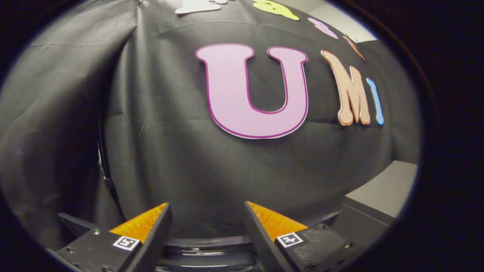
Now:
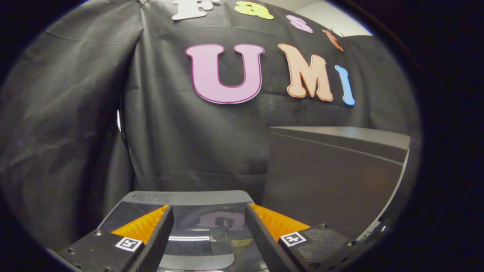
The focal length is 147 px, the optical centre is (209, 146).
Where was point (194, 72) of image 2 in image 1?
[210, 86]
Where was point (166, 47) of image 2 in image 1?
[167, 49]
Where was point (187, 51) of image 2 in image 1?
[199, 54]
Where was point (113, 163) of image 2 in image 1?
[100, 217]
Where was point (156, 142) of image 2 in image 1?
[155, 192]
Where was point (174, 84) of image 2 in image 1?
[180, 105]
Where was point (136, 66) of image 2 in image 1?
[121, 78]
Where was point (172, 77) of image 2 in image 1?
[176, 94]
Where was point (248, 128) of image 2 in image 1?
[286, 172]
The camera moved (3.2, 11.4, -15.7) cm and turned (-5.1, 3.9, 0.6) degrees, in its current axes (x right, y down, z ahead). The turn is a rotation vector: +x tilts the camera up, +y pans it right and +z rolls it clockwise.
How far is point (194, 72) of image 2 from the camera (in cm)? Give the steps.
Same point in image 1: (210, 86)
Lens distortion: too large to triangulate
Estimated depth ≈ 45.5 cm
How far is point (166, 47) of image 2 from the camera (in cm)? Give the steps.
Same point in image 1: (167, 49)
Lens distortion: too large to triangulate
Estimated depth ≈ 44.0 cm
